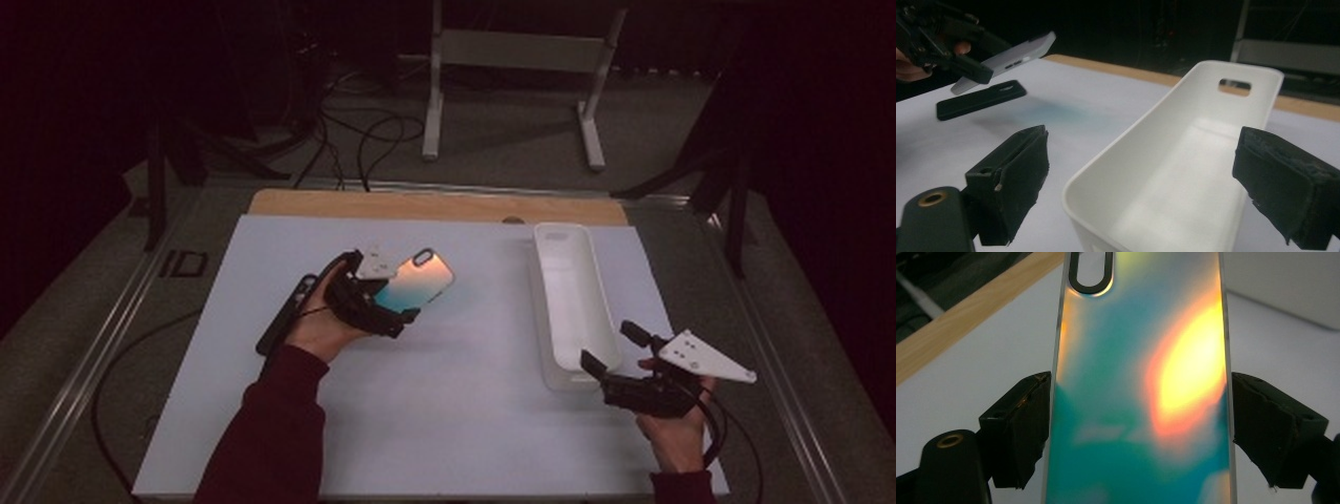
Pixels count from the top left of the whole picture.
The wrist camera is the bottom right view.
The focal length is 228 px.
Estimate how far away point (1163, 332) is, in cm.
8.7
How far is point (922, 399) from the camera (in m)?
0.240
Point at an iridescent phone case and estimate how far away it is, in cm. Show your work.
Location: (1139, 394)
Edges: (1052, 378), (1230, 378)
Size in pixels = 1230 - 1052 = 178 px
True size ~ 6.6 cm
Distance = focal length * true size / size in pixels = 228 * 6.6 / 178 = 8.5 cm
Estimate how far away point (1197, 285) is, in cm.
9.1
